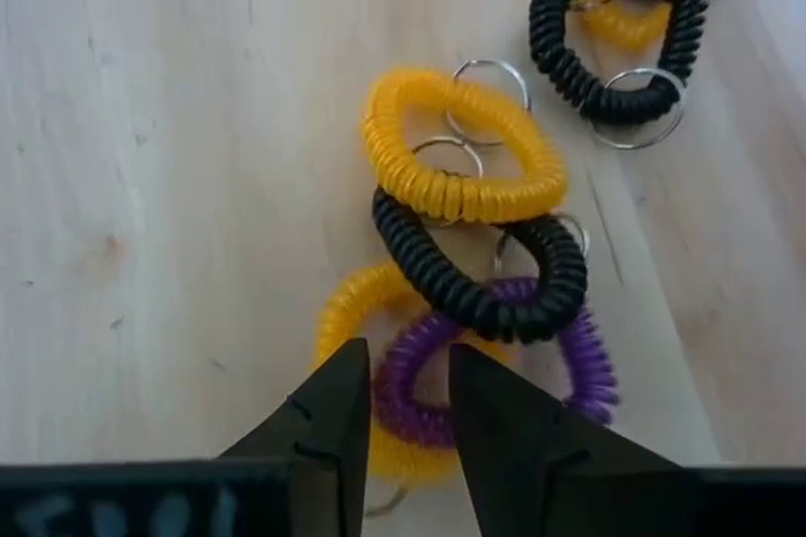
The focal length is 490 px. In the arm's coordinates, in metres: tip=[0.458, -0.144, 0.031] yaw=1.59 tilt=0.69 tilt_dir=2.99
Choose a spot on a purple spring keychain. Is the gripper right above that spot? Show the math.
Purple spring keychain: pixel (548, 357)
Spot straight below the gripper: (413, 365)
Gap right in the image ≈ 0.038 m
Gap up in the image ≈ 0.004 m
Image right, in the arm's axes = (cos(yaw), sin(yaw)) = (cos(1.59), sin(1.59)) = (-0.019, 1.000)
Image up, in the arm's axes = (-sin(yaw), cos(yaw)) = (-1.000, -0.019)
Move = gap right × image right + gap up × image up = 0.038 × (-0.019, 1.000) + 0.004 × (-1.000, -0.019) = (-0.005, 0.038) m
Goal = tip + move = (0.458, -0.144) + (-0.005, 0.038) = (0.453, -0.106) m
Length of the move = √((-0.005)² + 0.038²) = 0.038 m
Lined up (within 0.02 m)? 0.038 ≥ 0.02, so no
